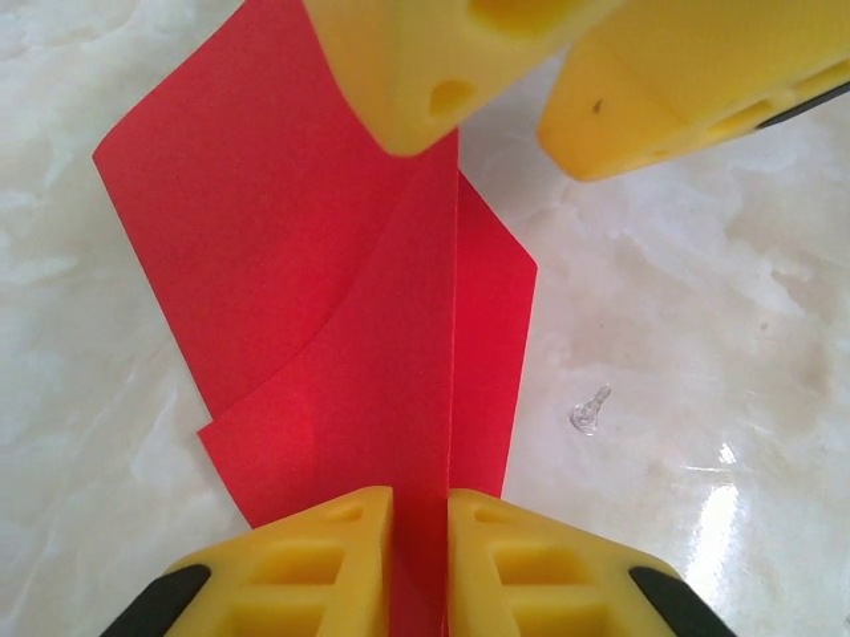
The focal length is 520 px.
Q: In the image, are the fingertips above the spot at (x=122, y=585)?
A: yes
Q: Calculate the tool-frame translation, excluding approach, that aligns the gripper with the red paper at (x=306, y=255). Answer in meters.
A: left by 0.029 m, up by 0.029 m
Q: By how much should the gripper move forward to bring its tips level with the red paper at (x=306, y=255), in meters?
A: about 0.057 m
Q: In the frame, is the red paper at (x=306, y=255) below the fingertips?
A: no
